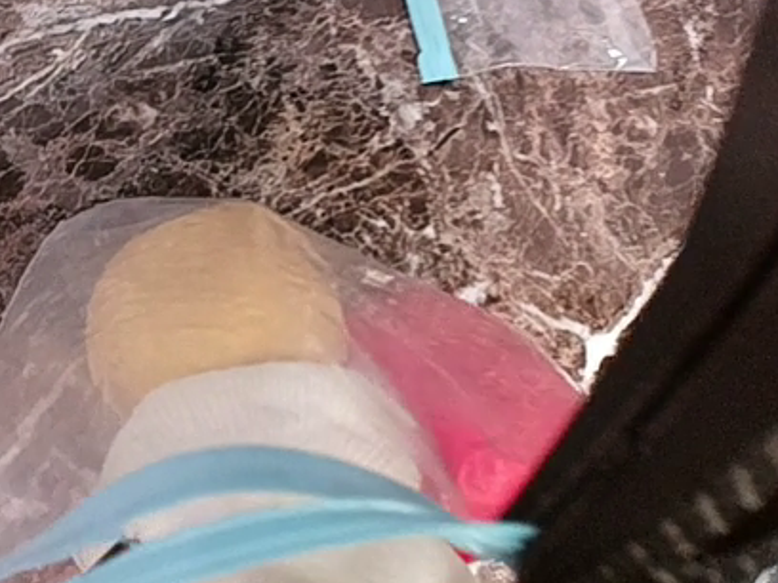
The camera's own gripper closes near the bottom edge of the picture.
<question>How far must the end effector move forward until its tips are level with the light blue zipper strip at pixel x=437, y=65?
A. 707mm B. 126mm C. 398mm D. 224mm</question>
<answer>D</answer>
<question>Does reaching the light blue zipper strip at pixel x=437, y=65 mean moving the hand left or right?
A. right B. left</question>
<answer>A</answer>
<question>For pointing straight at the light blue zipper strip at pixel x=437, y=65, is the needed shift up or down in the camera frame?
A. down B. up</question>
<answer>B</answer>
